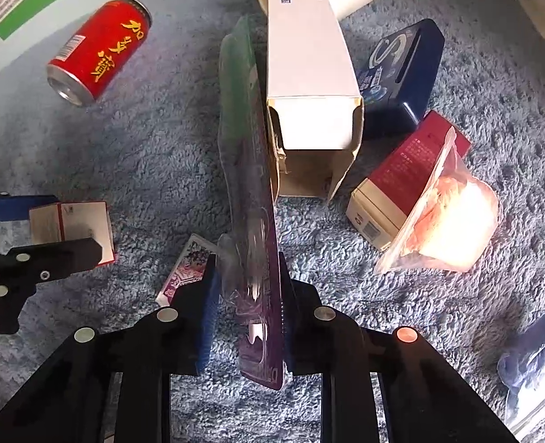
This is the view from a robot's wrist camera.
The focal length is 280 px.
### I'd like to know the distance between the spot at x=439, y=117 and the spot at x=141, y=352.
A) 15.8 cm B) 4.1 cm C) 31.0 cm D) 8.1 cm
A

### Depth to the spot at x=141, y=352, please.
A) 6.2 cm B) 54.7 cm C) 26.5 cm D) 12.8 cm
A

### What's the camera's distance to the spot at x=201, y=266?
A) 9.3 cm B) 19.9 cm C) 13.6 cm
C

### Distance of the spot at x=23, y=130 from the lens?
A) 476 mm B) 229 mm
B

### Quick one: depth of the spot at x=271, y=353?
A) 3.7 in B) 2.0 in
A

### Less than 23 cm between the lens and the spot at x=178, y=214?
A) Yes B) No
A

